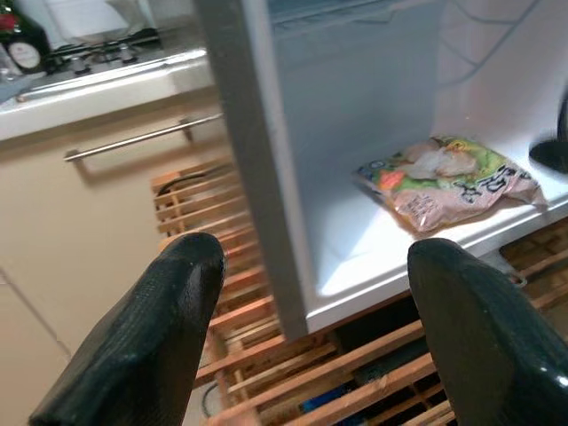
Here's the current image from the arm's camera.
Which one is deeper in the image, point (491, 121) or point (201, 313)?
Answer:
The more distant is point (491, 121).
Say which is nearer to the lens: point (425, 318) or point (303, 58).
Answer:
Point (425, 318), it seems.
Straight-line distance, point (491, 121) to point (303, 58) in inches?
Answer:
Just about 11.1 inches.
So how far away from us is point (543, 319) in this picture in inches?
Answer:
Depth: 2.5 inches.
